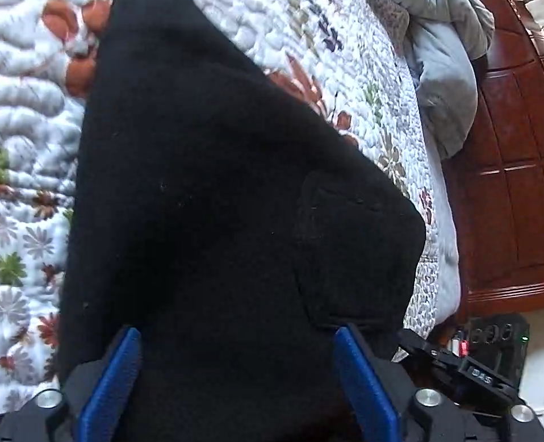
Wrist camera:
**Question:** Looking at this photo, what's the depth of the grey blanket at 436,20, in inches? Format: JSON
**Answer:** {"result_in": 30.0}

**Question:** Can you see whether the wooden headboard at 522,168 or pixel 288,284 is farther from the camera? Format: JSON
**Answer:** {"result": "wooden headboard at 522,168"}

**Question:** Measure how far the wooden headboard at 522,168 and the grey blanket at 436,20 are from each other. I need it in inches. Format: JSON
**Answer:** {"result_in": 21.4}

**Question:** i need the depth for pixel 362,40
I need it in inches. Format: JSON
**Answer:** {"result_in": 20.7}

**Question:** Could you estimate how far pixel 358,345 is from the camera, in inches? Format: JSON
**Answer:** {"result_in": 4.1}

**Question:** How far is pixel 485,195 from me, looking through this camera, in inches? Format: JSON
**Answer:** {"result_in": 38.7}

